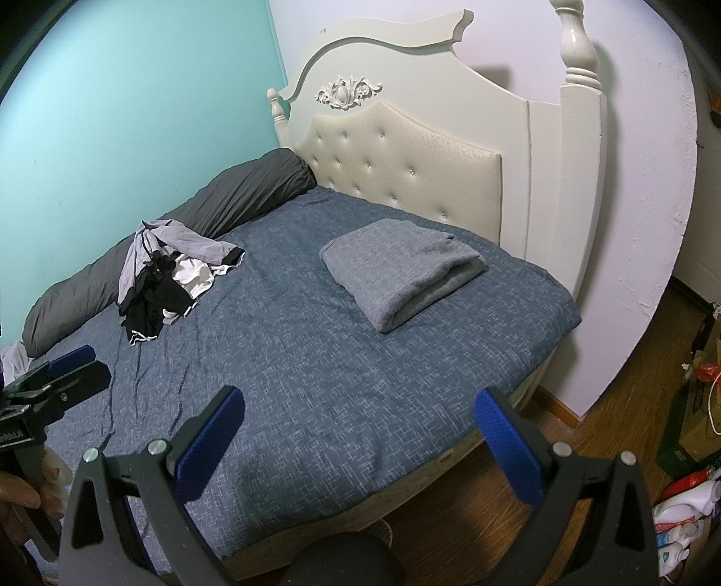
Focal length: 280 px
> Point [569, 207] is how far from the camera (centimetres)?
I'd estimate 34 cm.
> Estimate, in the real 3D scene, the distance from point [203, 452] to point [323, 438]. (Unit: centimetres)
About 28 cm, straight-line.
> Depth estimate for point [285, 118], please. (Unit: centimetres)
That's 116 cm.
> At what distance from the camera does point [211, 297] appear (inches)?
I'd estimate 28 in.
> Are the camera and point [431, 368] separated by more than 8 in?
yes
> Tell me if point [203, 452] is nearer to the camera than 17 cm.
yes
